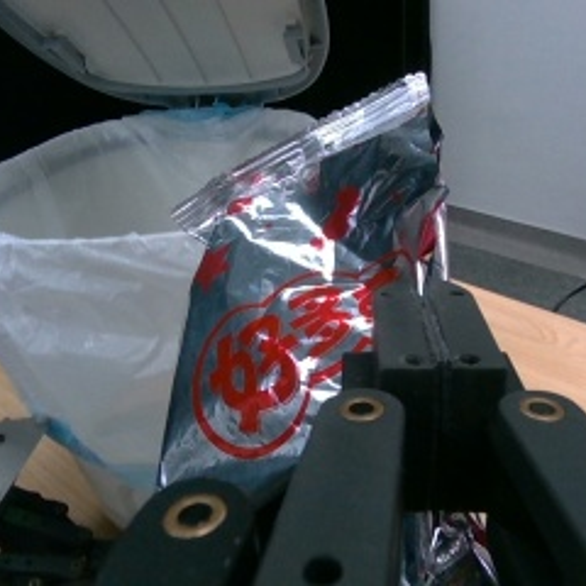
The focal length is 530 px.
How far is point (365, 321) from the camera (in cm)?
12.2
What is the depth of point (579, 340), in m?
0.53
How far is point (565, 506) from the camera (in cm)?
5.5
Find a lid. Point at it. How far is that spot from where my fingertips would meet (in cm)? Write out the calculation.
Where the fingertips would meet: at (414, 323), depth ~ 11.2 cm
Lid: at (174, 54), depth ~ 34.0 cm
Forward = object depth - fingertip depth = 34.0 - 11.2 = 22.8 cm
Right of the fingertips ~ -13.7 cm
Down from the fingertips ~ -16.0 cm
Total distance = sqrt(forward**2 + right**2 + down**2) = sqrt(22.8**2 + (-13.7)**2 + (-16.0)**2) = 31.0 cm
